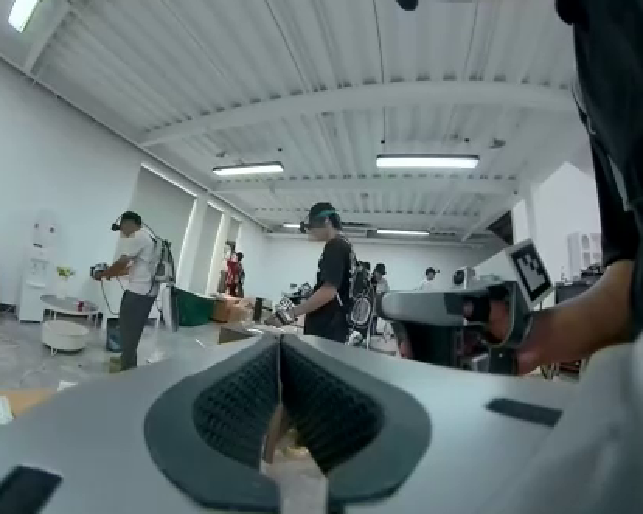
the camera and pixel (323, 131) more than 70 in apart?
yes
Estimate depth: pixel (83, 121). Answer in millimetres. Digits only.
1788
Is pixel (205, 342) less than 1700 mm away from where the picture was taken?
no
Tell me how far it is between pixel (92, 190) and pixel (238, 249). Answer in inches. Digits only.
133.4
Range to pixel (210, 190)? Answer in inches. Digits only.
170.7
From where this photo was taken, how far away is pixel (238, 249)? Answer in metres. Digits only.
5.295
